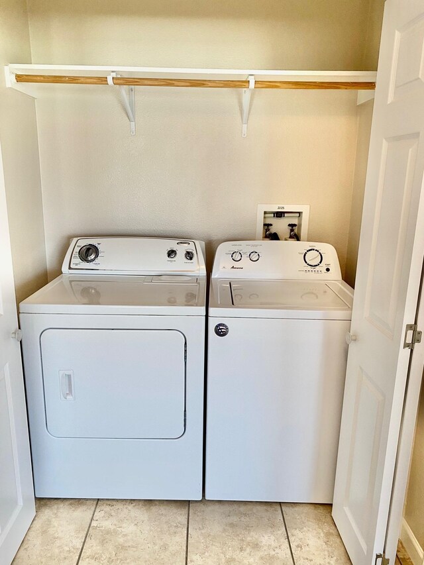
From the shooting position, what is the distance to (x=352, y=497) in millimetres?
1689

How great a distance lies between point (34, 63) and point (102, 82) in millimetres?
642

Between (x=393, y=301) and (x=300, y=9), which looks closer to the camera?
(x=393, y=301)

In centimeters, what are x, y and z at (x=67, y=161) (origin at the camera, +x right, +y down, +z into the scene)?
(-78, -66, 234)

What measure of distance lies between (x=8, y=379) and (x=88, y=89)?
151cm

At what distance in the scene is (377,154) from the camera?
1.47 metres

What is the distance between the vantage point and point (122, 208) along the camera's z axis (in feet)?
7.89

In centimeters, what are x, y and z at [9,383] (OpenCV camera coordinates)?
(-77, 38, 164)

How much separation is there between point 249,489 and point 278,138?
1762mm

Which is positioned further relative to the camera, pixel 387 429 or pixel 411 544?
pixel 411 544

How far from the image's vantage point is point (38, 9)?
2.16 meters

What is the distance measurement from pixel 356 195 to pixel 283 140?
1.62 ft

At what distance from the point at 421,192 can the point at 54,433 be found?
66.5 inches

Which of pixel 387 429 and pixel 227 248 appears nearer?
pixel 387 429

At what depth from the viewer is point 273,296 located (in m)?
1.93

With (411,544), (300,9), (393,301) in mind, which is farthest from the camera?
(300,9)

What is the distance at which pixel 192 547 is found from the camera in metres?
1.76

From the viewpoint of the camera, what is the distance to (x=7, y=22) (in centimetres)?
192

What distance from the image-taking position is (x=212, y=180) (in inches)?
93.7

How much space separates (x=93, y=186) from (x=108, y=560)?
1775mm

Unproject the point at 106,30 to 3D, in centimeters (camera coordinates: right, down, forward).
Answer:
(-53, -127, 219)

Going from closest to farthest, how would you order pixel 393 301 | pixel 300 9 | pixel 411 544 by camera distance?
pixel 393 301 → pixel 411 544 → pixel 300 9

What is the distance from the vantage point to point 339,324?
175cm
